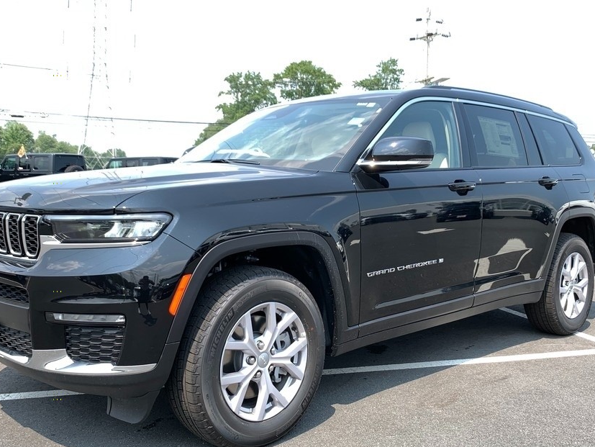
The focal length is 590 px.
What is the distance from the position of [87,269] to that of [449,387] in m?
2.41

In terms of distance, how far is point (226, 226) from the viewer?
273 centimetres

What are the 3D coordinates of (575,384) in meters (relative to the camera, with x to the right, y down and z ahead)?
(1.79, 1.04, 3.88)

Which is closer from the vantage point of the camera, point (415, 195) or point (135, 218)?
point (135, 218)

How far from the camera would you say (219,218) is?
272cm

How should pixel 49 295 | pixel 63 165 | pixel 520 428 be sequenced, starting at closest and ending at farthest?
pixel 49 295 < pixel 520 428 < pixel 63 165

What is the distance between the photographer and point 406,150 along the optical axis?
325 centimetres

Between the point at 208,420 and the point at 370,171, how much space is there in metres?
1.60

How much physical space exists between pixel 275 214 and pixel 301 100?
1.70m

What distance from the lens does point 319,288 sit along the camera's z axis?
3247 millimetres

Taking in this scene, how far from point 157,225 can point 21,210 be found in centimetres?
69

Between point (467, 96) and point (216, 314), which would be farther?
point (467, 96)

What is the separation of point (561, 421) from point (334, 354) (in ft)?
4.23

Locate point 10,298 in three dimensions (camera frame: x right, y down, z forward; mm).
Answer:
(-1321, 344, 2668)

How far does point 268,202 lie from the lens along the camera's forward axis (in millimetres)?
2923

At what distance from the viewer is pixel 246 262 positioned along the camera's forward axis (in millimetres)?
3023

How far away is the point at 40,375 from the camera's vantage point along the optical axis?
258 cm

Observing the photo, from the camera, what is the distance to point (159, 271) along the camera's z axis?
2.51 m

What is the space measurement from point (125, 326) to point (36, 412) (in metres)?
1.23

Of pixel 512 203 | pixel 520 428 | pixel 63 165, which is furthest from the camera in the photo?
pixel 63 165

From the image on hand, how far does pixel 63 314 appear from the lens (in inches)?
98.7

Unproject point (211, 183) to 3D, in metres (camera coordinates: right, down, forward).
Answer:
(-0.42, -0.20, 2.83)
